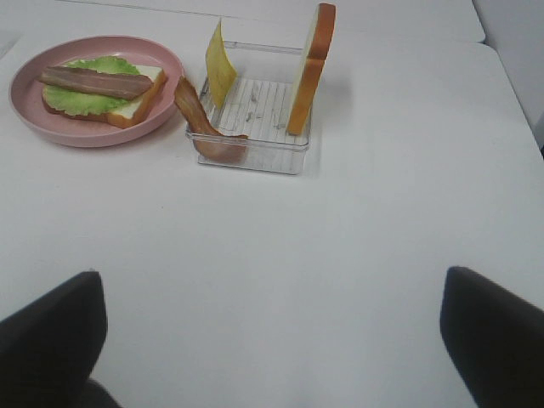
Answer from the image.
<question>Estimate depth: the white bread slice seen at 320,34.</question>
<answer>42.0cm</answer>
<question>Can you confirm the jaws are lined up with the white bread slice seen at 320,34 to within 4.3cm? True or false?</question>
<answer>false</answer>
